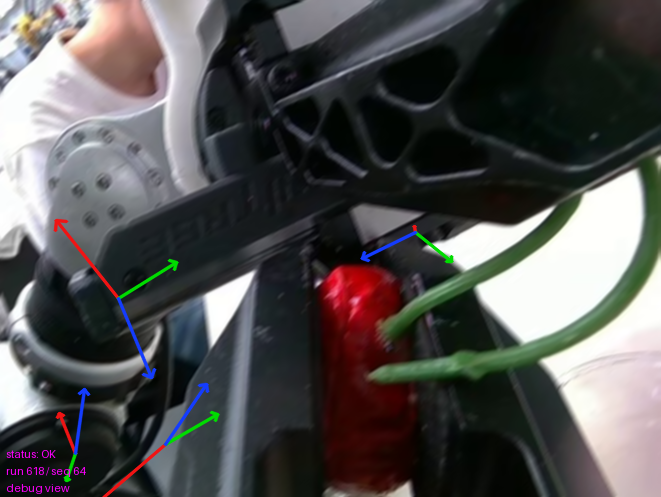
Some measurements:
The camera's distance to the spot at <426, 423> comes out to 3 inches.
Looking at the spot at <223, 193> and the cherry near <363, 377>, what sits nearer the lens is the cherry near <363, 377>.
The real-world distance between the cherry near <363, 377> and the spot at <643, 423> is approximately 10 inches.
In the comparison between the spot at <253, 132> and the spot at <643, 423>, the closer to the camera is the spot at <253, 132>.
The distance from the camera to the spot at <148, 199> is 8 inches.
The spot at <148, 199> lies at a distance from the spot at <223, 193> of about 4 inches.
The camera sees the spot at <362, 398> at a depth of 3 inches.
